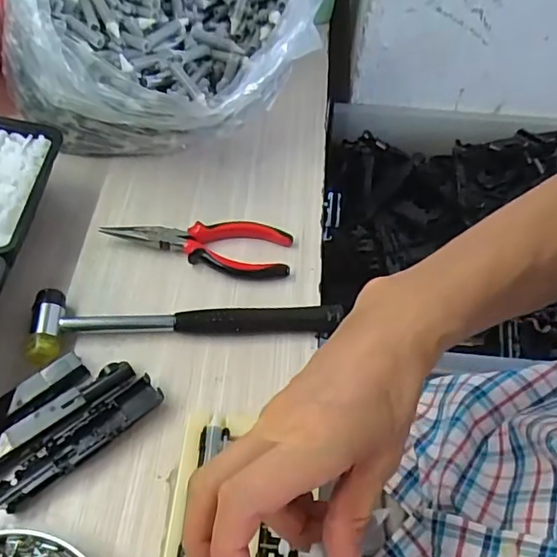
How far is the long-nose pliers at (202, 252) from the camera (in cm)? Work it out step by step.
Opposite edges: (107, 227), (290, 247)
Physical size parallel to the image plane ≈ 15.7 cm
Apparent size = √((290 − 107)² + (247 − 227)²) = 184 px
Focal length ≈ 540 px
Depth = focal length × physical size / apparent size = 540 × 15.7 / 184 = 46.1 cm
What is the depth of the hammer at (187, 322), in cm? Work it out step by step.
Opposite edges: (28, 336), (339, 307)
Physical size parallel to the image plane ≈ 24.1 cm
Apparent size = √((339 − 28)² + (336 − 307)²) = 312 px
Depth = focal length × physical size / apparent size = 540 × 24.1 / 312 = 41.7 cm
